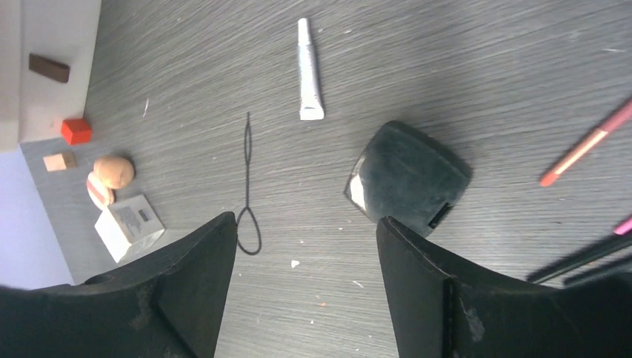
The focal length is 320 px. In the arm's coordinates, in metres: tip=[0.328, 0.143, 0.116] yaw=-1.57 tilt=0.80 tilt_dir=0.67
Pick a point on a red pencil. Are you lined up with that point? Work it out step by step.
Red pencil: at (621, 115)
Going straight down, the gripper lands at: (374, 181)
Error right in the picture ≈ 0.119 m
Error up in the picture ≈ 0.047 m
Picture right, in the arm's axes = (cos(yaw), sin(yaw)) = (cos(-1.57), sin(-1.57)) = (0.001, -1.000)
Picture up, in the arm's axes = (-sin(yaw), cos(yaw)) = (1.000, 0.001)
Move = error right × picture right + error up × picture up = 0.119 × (0.001, -1.000) + 0.047 × (1.000, 0.001) = (0.047, -0.119) m
New position = tip + move = (0.328, 0.143) + (0.047, -0.119) = (0.375, 0.024) m
Distance to move = √(0.047² + (-0.119)²) = 0.128 m
Lined up (within 0.02 m)? 0.128 ≥ 0.02, so no
